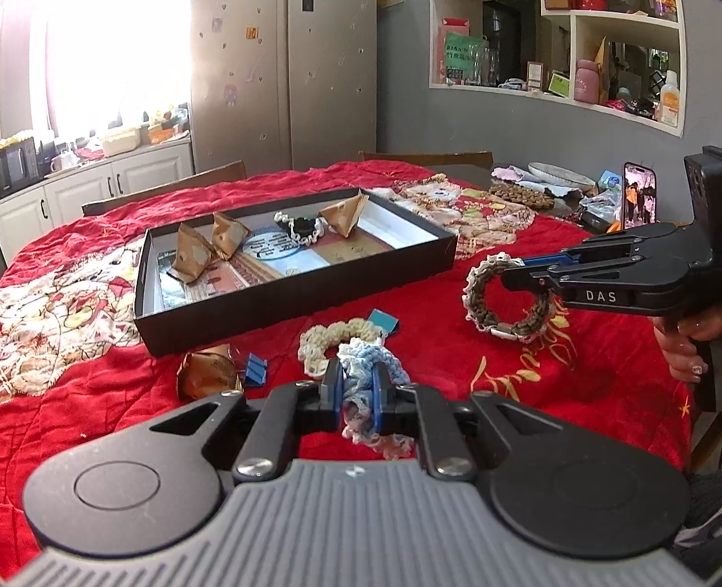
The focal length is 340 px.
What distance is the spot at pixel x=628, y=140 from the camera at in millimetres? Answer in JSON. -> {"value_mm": 659}
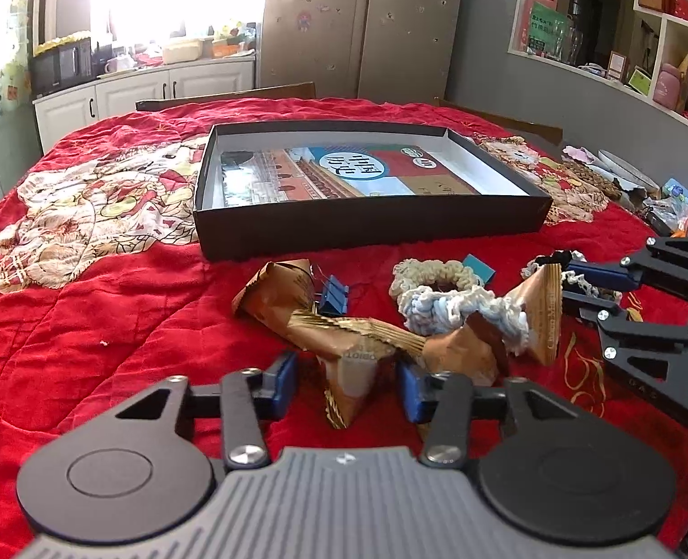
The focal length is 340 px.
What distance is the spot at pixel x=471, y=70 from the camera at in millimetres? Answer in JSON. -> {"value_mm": 1323}
